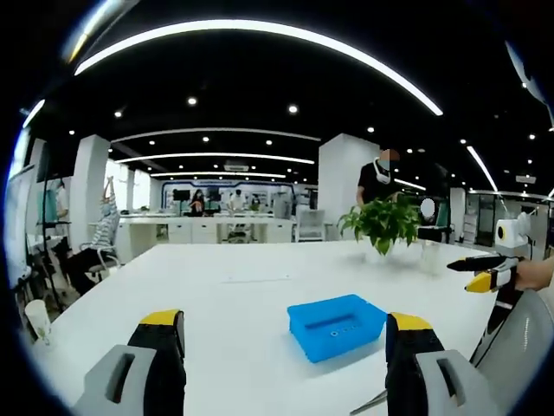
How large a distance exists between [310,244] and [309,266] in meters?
0.450

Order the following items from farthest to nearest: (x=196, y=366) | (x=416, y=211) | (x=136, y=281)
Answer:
(x=416, y=211) → (x=136, y=281) → (x=196, y=366)

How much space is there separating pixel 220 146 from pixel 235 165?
0.781m

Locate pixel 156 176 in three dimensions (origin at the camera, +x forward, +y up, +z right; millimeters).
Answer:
(5066, 1756, -4627)

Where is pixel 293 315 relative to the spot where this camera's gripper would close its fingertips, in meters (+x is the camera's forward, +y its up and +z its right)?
(0.184, -0.102, 0.007)

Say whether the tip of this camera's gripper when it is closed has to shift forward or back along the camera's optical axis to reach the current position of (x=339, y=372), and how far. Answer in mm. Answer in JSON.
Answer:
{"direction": "forward", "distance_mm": 91}

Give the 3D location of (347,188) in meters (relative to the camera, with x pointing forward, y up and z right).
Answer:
(3.105, 0.672, 1.081)

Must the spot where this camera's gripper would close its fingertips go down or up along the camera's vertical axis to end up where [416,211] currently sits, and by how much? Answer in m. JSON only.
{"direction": "up", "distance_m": 0.130}

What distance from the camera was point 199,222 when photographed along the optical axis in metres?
2.442

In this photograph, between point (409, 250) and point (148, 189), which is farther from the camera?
point (148, 189)

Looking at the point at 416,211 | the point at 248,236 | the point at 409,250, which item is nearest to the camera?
the point at 416,211

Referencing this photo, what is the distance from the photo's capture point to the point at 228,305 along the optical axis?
0.406 metres

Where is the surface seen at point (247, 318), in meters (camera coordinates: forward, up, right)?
(0.360, -0.204, -0.088)

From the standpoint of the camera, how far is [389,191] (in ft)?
5.159

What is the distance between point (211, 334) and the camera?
28.8cm

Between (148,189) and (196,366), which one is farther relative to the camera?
(148,189)

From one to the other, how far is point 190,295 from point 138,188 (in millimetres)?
6573

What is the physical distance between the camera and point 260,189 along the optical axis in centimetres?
523.3

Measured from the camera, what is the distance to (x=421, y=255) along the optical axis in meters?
0.611

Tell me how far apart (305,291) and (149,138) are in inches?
179.94

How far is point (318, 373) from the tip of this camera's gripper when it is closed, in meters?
0.195

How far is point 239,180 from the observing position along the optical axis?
5158 millimetres

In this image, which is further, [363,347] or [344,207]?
[344,207]

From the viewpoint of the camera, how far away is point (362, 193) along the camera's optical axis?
5.473ft

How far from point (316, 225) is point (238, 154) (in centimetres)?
294.2

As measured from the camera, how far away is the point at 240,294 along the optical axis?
18.58 inches

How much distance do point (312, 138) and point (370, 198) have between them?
8.773ft
